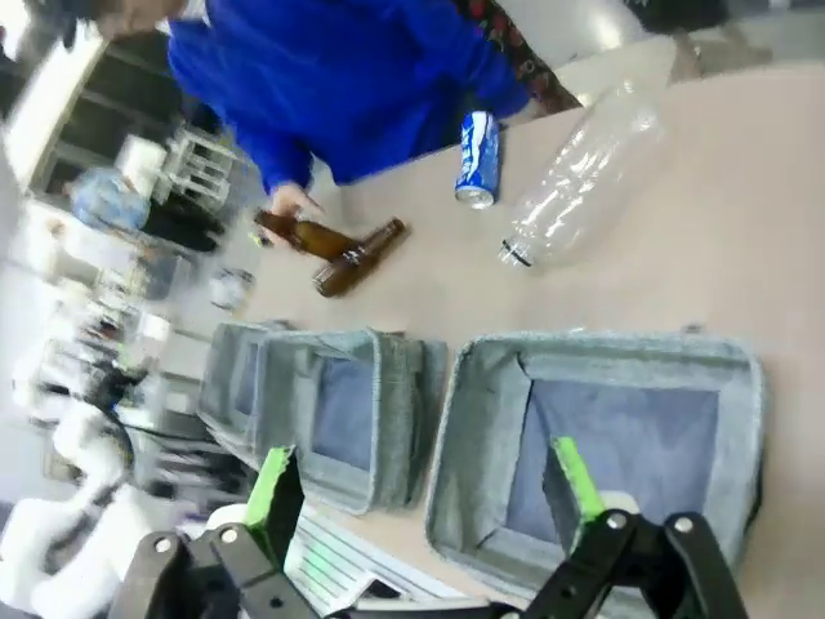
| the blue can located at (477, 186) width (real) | 5.0 centimeters |
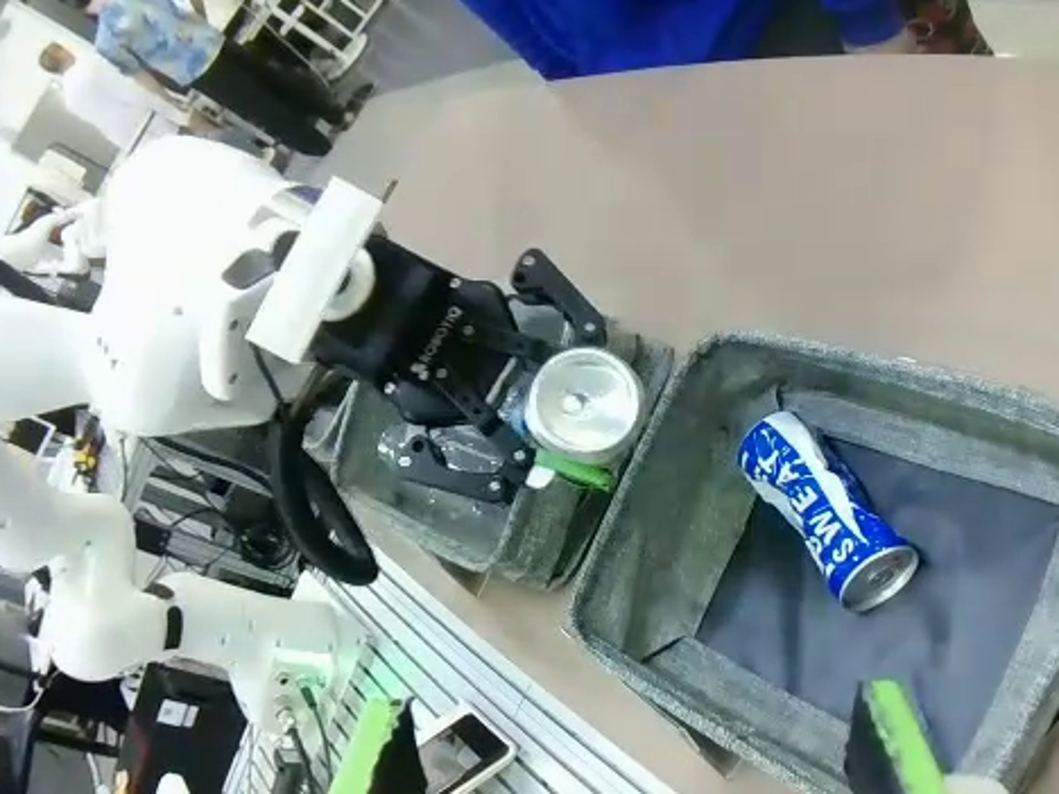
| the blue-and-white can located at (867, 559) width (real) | 4.5 centimeters |
